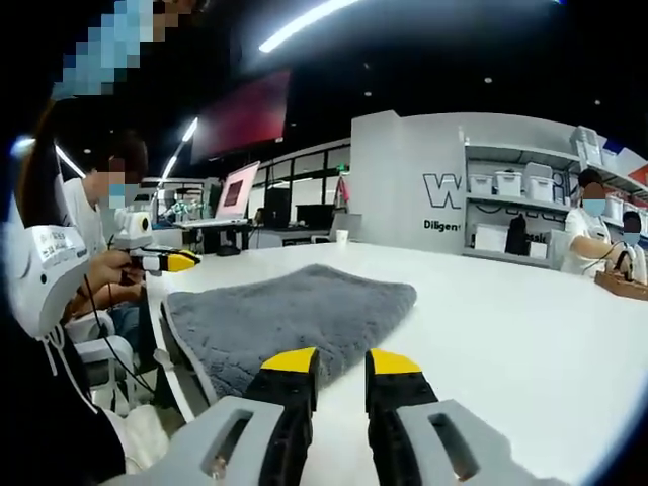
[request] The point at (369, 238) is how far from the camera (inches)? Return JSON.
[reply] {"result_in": 118.8}
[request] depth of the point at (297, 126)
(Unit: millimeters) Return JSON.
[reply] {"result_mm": 3499}
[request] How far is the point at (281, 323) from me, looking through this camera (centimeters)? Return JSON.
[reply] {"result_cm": 21.7}
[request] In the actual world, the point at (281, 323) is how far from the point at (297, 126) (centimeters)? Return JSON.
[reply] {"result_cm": 417.9}
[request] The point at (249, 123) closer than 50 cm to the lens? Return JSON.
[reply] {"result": false}
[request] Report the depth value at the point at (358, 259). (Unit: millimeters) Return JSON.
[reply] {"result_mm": 779}
